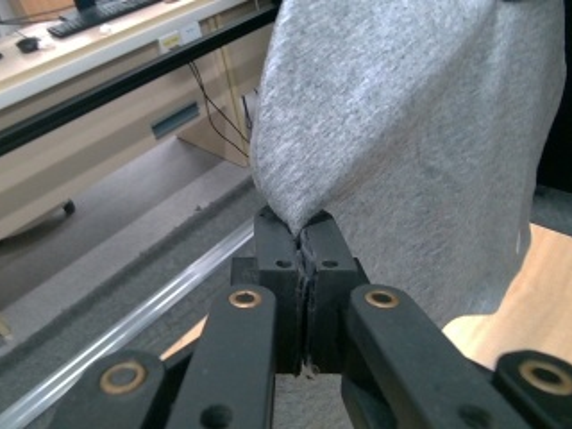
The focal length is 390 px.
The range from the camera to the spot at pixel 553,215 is 131.5 centimeters.
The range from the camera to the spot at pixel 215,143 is 184.0 centimeters.
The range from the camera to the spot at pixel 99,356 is 113.3 centimeters.
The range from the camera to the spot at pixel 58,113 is 80.4 centimeters.
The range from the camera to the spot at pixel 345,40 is 9.7 centimeters.
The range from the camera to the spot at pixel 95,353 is 114.0 centimeters.
